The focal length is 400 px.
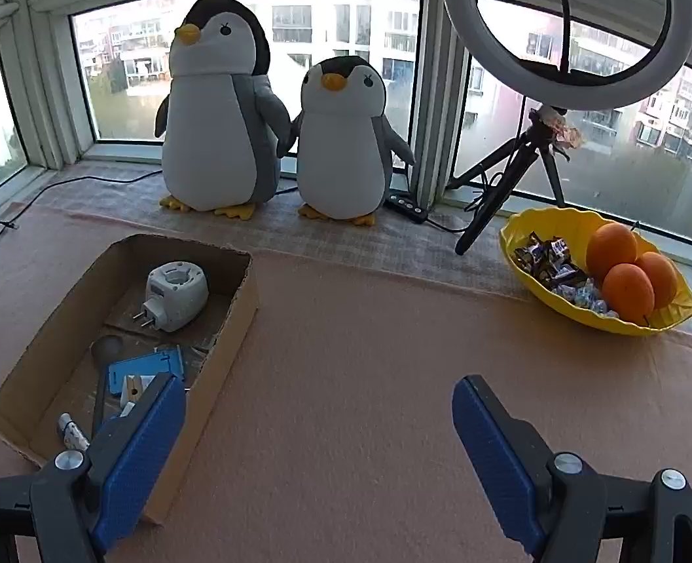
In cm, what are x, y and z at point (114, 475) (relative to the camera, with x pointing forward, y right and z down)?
(6.6, -4.6, 4.0)

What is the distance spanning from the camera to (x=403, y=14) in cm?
44.7

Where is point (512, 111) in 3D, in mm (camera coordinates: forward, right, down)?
(495, 235, -232)

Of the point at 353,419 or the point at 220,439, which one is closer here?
the point at 220,439

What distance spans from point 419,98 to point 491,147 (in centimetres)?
13.2

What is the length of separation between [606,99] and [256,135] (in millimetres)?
427

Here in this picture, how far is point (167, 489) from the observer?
24.9 cm

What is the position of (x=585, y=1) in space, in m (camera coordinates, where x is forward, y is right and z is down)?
(0.319, 0.281, -0.312)

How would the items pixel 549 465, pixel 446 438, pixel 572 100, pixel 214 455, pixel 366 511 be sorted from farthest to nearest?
1. pixel 572 100
2. pixel 446 438
3. pixel 214 455
4. pixel 366 511
5. pixel 549 465

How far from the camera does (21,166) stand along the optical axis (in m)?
0.613

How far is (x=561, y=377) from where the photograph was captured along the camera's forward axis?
0.366 meters

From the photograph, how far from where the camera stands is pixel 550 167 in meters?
0.464

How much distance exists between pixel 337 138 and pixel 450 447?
358mm

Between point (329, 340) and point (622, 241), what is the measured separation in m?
0.391

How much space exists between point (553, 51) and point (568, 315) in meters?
0.340

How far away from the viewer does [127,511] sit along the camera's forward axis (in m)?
0.067

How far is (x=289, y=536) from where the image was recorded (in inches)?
9.95

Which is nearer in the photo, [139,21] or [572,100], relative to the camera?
[572,100]

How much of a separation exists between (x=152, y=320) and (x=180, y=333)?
37mm

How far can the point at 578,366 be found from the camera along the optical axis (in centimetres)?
37.5

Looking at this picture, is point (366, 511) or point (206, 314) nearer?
point (366, 511)

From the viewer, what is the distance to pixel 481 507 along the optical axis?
0.895ft

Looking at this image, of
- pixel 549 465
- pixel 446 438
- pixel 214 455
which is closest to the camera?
pixel 549 465
